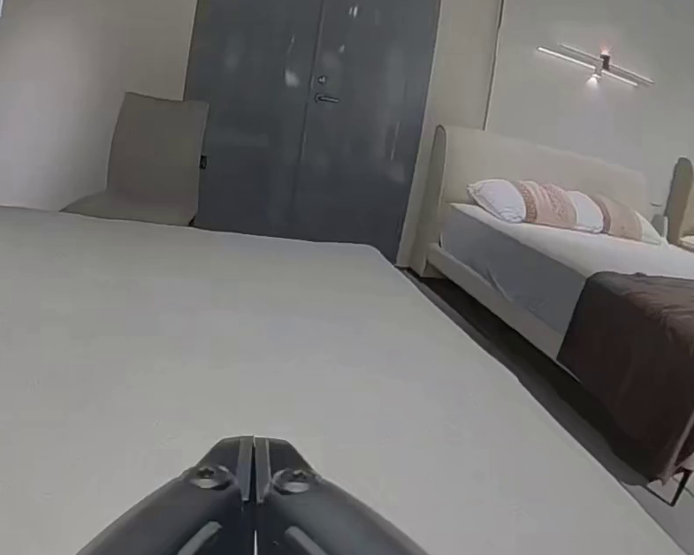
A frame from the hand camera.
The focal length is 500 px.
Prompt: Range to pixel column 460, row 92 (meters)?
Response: That's 3.012 meters.

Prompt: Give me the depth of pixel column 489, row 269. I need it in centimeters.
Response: 243.8 centimeters.

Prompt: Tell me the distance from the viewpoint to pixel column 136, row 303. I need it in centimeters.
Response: About 77.1 centimeters from the camera.

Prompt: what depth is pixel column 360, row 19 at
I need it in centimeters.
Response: The camera is 268.9 centimeters from pixel column 360, row 19.

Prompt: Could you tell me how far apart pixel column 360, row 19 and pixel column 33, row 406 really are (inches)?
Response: Roughly 110.6 inches.

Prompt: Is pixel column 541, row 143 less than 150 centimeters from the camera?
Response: No

